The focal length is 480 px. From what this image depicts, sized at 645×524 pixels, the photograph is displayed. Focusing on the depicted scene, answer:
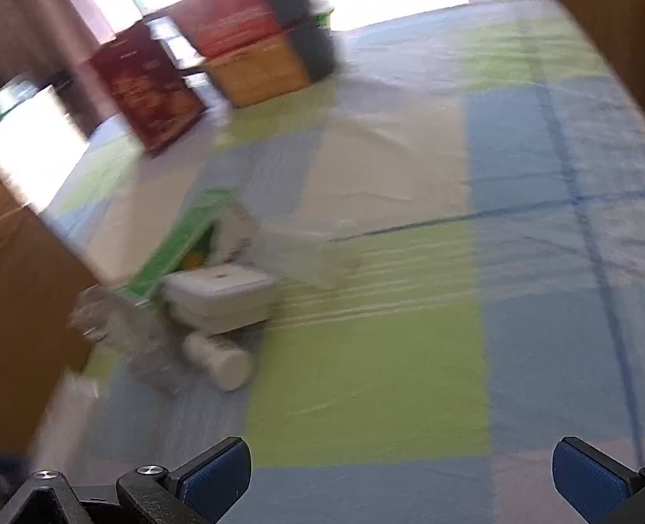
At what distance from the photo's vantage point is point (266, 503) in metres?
0.25

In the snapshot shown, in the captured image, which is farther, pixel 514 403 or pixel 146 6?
pixel 146 6

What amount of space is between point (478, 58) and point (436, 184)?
8.50 inches

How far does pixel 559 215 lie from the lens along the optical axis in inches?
11.76

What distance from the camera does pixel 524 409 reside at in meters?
0.22

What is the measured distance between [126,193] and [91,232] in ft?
0.22

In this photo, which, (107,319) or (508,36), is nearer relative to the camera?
(107,319)

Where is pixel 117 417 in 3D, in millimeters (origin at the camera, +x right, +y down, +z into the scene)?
(-165, 115, 338)

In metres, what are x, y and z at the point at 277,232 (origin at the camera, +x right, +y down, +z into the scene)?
(-0.038, -0.024, 0.399)

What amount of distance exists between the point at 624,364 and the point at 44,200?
4.811 ft

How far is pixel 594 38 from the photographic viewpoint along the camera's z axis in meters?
0.60

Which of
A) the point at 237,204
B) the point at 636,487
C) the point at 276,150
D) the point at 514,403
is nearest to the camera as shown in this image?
the point at 636,487

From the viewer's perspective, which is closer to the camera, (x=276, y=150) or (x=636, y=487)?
(x=636, y=487)

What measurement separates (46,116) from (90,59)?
3.420 feet

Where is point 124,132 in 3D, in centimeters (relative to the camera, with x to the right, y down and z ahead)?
(-34.0, -22.5, 74.9)

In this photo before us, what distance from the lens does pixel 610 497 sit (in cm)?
8.1

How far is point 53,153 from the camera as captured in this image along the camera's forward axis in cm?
132.9

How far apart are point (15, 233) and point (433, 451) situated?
0.36 metres

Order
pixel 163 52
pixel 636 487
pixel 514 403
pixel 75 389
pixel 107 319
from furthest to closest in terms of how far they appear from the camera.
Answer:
pixel 163 52 > pixel 107 319 > pixel 75 389 > pixel 514 403 > pixel 636 487

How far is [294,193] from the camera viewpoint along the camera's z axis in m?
0.43

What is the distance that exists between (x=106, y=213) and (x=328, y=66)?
13.02 inches

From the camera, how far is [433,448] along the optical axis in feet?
0.76

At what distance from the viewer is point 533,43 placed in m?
0.47
